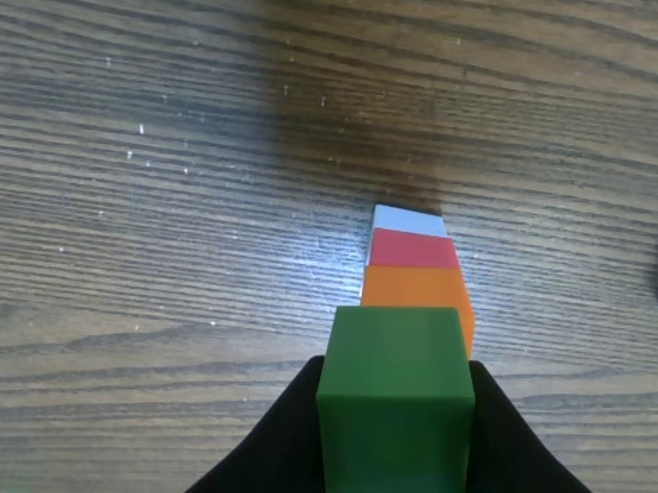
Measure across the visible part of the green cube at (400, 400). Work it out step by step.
Physical span ≈ 2.6 cm
Edge pixels: (317, 400), (474, 400)
Span in pixels = 474 - 317 = 157 px
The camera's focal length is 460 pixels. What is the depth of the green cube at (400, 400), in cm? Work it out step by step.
Depth = focal length · physical span / span in pixels = 460 · 2.6 / 157 = 7.6 cm
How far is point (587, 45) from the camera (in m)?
0.150
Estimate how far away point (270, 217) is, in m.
0.174
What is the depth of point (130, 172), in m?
0.168
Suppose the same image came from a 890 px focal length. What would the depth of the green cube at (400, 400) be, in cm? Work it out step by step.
Depth = focal length · physical span / span in pixels = 890 · 2.6 / 157 = 14.7 cm
